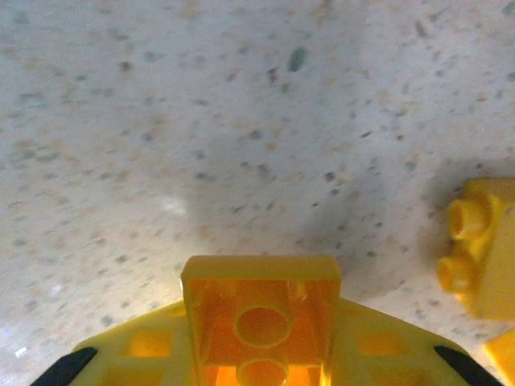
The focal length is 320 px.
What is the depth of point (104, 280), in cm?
10.3
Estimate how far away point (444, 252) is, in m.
0.086
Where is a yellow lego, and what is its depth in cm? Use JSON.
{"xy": [478, 269], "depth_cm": 7.2}
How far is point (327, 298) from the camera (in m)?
0.067
